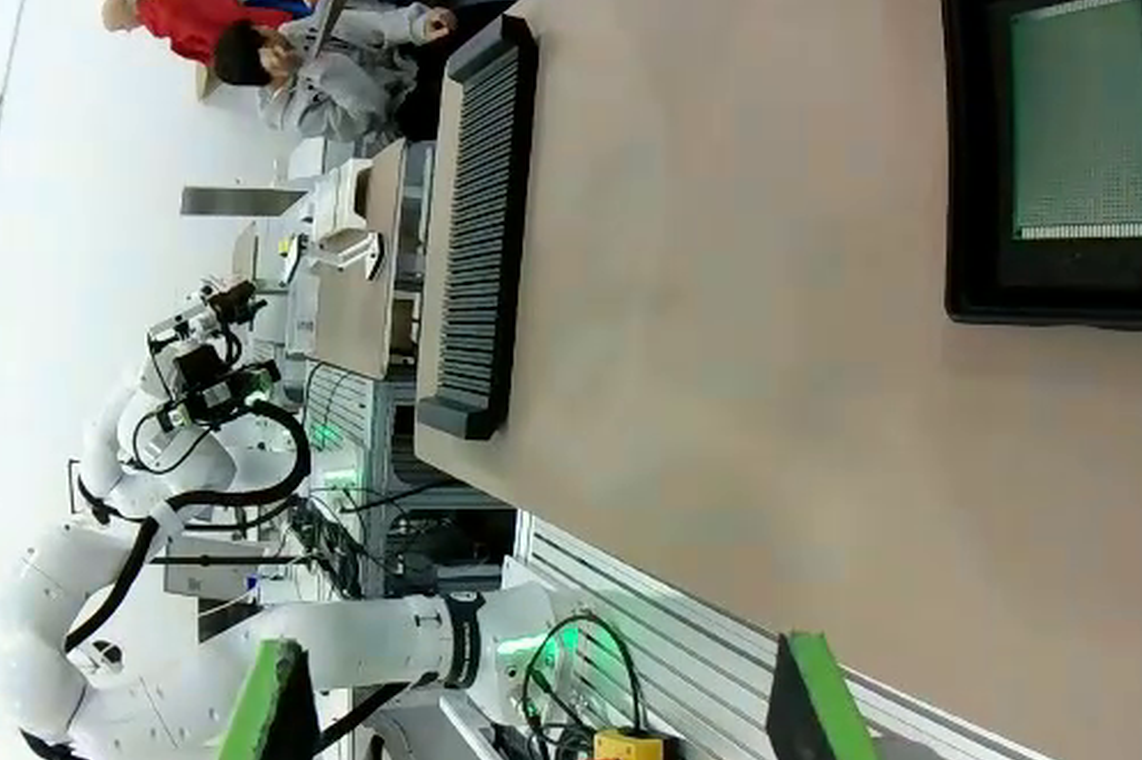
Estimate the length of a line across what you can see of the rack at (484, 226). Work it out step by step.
Real size ~ 47.7 cm
Opposite edges: (460, 436), (497, 20)
Size in pixels = sqrt((497 - 460)**2 + (436 - 20)**2) = 418 px
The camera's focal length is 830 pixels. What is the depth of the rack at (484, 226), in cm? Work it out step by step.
Distance = focal length * real size / size in pixels = 830 * 47.7 / 418 = 94.7 cm
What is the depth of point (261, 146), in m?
5.075
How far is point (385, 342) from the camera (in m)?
2.052
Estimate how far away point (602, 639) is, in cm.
98.5
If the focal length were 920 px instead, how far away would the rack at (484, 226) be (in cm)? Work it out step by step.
Distance = focal length * real size / size in pixels = 920 * 47.7 / 418 = 105.0 cm
